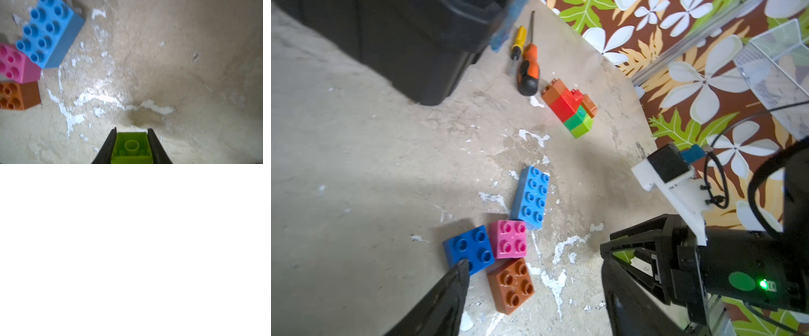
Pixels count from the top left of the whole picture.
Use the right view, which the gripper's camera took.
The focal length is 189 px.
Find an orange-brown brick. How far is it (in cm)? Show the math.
Location: (511, 285)
Opposite edges: (491, 291), (531, 280)
Apparent size = sqrt((531 - 491)**2 + (291 - 280)**2) = 41 px
Real size ~ 3.6 cm
Depth = focal length * real size / apparent size = 189 * 3.6 / 41 = 16.6 cm
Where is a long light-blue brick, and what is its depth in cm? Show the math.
Location: (531, 198)
Opposite edges: (525, 222), (535, 168)
Apparent size = sqrt((535 - 525)**2 + (222 - 168)**2) = 55 px
Real size ~ 6.2 cm
Depth = focal length * real size / apparent size = 189 * 6.2 / 55 = 21.3 cm
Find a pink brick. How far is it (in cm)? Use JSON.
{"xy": [509, 238], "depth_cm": 17.8}
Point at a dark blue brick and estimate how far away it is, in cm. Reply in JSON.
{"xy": [469, 249], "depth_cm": 15.3}
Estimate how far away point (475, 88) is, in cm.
24.2
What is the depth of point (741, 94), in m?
0.561
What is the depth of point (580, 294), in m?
0.233
